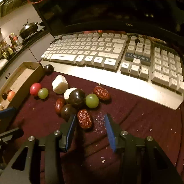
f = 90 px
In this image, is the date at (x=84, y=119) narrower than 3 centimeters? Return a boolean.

true

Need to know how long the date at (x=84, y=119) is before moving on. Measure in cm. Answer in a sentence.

The overall length of the date at (x=84, y=119) works out to 2.9 centimeters.

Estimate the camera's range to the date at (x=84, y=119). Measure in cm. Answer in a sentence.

Along the camera's viewing axis, the date at (x=84, y=119) is 11.6 centimeters out.

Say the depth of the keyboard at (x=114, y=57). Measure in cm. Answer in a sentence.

The z-distance from the camera to the keyboard at (x=114, y=57) is 15.7 centimeters.

